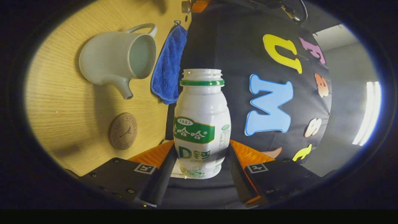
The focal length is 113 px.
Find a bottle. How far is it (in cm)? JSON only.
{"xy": [202, 125], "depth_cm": 9.2}
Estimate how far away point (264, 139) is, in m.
0.494
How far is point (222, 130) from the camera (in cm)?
10.1
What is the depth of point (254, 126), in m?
0.495
